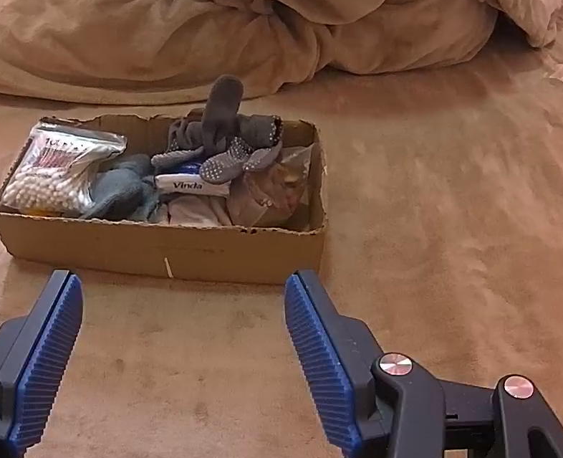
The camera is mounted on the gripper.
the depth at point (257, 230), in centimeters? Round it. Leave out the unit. 28
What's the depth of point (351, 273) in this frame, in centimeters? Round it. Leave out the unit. 34
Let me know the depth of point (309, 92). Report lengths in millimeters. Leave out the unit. 515
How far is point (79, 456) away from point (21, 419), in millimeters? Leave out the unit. 233
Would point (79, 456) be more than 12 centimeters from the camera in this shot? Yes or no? Yes.
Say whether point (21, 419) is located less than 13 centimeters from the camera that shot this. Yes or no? Yes.
